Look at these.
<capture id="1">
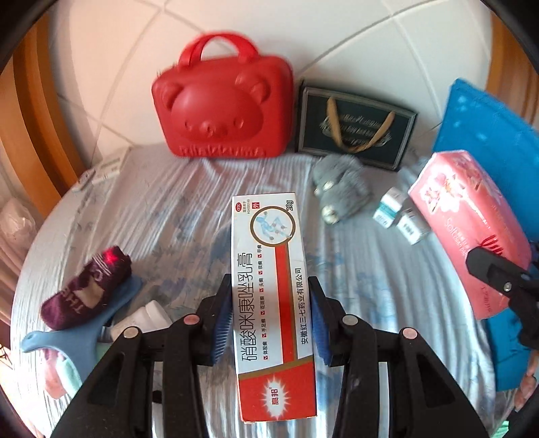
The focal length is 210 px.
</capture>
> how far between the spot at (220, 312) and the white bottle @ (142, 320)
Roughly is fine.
180 millimeters
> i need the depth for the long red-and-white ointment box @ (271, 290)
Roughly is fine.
95 millimeters
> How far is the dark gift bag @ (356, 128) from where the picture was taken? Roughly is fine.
384 millimeters
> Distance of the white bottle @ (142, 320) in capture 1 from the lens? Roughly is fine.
187 millimeters
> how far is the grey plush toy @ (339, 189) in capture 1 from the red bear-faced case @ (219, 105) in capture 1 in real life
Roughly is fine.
258 millimeters
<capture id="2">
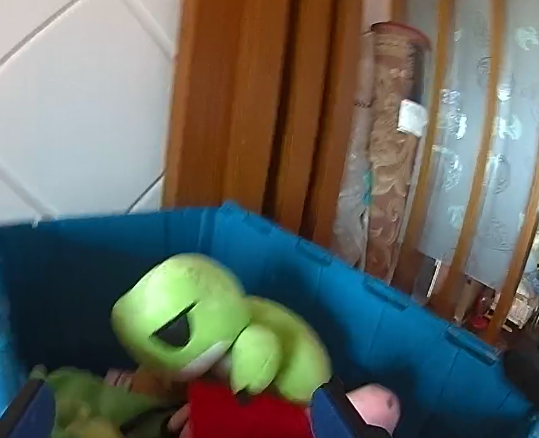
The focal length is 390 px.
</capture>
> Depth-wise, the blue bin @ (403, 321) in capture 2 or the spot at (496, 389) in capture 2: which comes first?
the spot at (496, 389) in capture 2
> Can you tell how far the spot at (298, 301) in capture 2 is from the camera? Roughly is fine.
510 millimeters
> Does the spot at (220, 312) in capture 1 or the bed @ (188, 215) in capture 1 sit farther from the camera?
the bed @ (188, 215) in capture 1
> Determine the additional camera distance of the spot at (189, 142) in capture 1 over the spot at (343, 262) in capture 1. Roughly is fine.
111 millimeters
